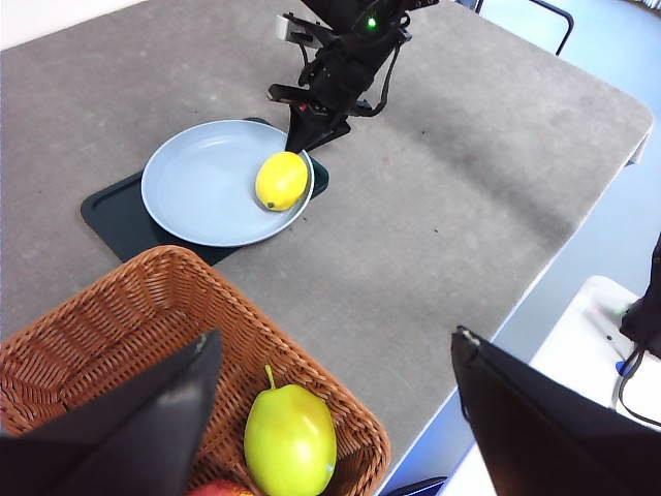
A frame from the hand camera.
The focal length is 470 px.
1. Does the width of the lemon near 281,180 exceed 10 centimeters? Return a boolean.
false
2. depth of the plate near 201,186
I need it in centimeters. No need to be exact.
About 59 centimeters from the camera.
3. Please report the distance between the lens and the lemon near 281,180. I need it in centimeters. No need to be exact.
The depth is 55 centimeters.
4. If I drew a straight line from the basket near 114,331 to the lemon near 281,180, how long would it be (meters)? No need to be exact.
roughly 0.24 meters
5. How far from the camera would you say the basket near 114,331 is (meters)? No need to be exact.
It's 0.45 meters away.
